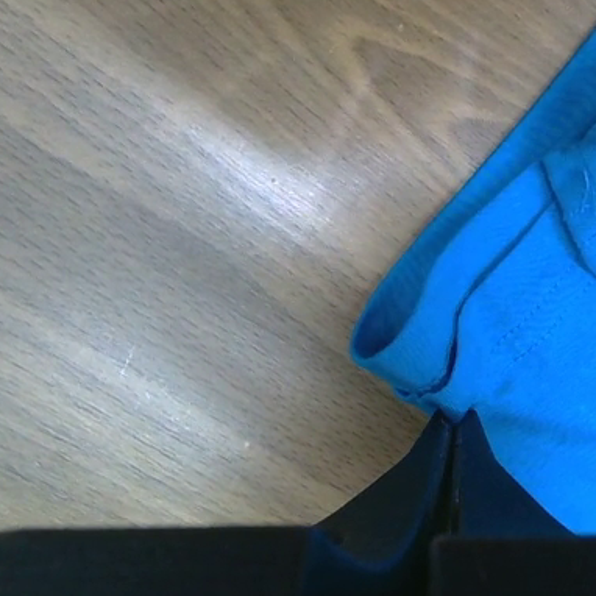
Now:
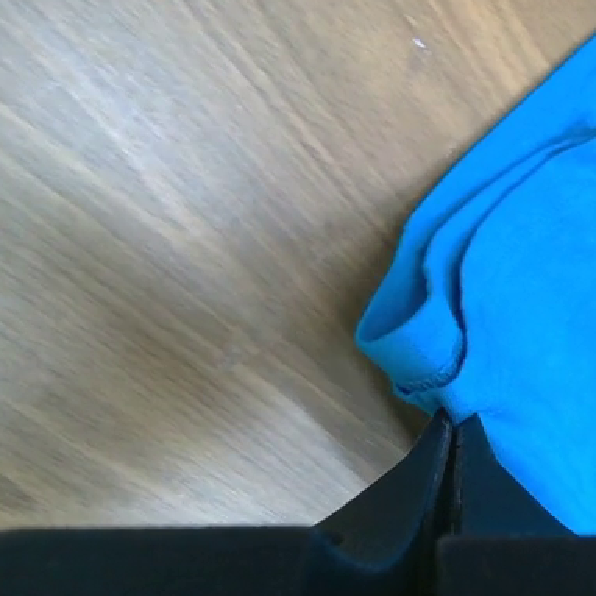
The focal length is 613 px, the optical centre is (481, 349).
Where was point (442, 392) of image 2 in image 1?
moved
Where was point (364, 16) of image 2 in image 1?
out of view
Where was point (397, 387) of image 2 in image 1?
moved
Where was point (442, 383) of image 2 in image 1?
moved
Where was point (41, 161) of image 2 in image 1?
out of view
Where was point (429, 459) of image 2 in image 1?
on the gripper
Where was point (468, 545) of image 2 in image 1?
on the gripper
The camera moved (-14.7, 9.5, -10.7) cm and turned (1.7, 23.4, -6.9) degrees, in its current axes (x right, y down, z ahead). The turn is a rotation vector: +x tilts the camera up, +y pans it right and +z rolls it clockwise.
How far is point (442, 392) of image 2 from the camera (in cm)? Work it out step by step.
Same point in image 1: it moved, so can't triangulate
Estimated depth ≈ 17.5 cm
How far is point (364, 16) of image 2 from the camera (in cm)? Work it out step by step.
Same point in image 1: out of view, so can't triangulate
Estimated depth ≈ 17.0 cm
